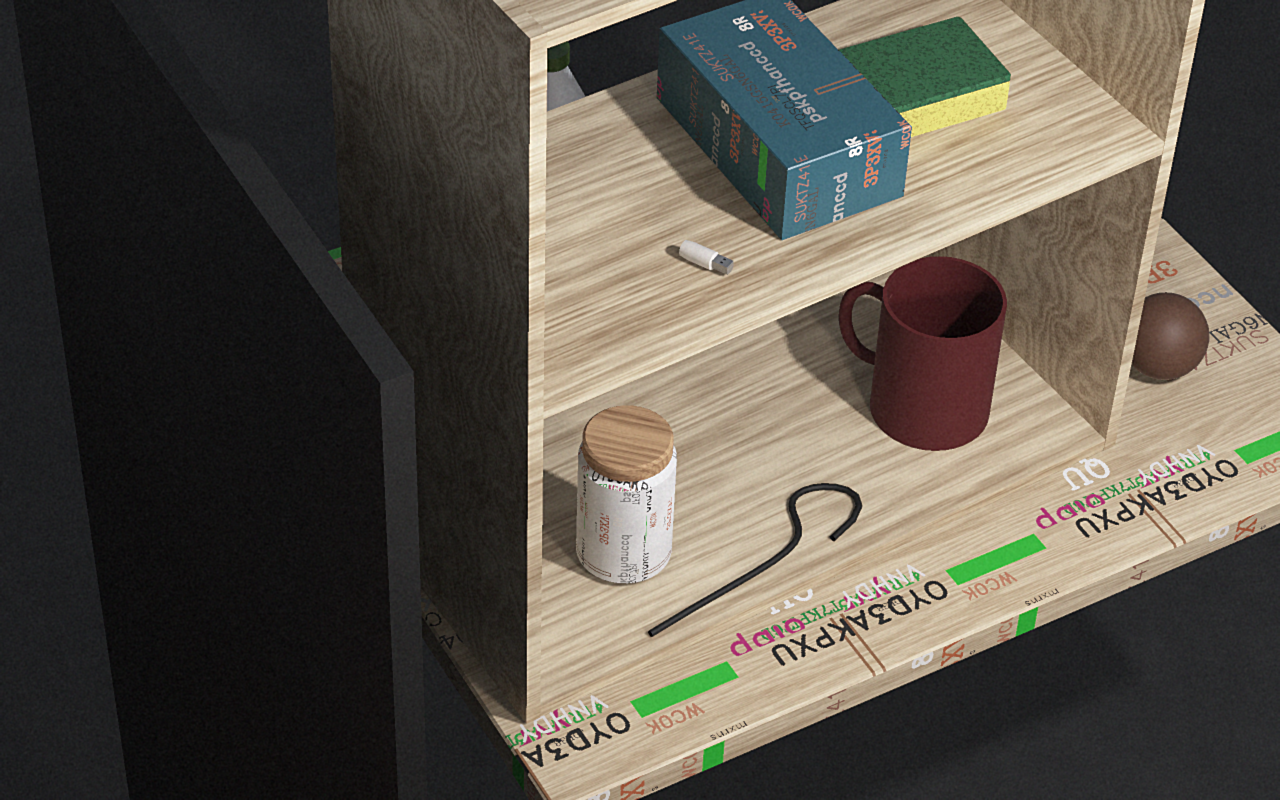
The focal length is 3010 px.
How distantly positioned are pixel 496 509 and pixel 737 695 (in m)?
0.245

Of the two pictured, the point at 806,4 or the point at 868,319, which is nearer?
the point at 868,319

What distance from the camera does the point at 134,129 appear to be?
1911 millimetres

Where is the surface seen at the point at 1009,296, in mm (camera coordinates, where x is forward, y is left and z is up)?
(2285, -280, 79)

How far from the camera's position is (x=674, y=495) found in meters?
2.100

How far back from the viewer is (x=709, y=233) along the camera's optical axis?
1.960 m

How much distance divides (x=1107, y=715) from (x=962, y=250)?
817 mm

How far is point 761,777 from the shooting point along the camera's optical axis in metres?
2.913

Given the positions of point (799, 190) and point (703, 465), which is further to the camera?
point (703, 465)

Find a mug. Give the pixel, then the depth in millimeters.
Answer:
(924,369), 2174 millimeters

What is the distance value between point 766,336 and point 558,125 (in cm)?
34.5

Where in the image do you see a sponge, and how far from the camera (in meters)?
(934, 74), 2.034 meters

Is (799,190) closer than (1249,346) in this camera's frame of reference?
Yes

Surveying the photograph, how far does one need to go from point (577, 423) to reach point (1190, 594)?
3.515 ft

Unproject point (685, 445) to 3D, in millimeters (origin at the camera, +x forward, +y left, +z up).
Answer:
(2226, -34, -34)

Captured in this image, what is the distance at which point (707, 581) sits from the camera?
6.992ft

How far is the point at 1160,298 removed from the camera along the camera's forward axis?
2.278 meters

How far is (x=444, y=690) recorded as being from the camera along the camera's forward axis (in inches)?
117.25

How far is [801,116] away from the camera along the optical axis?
1.951 m
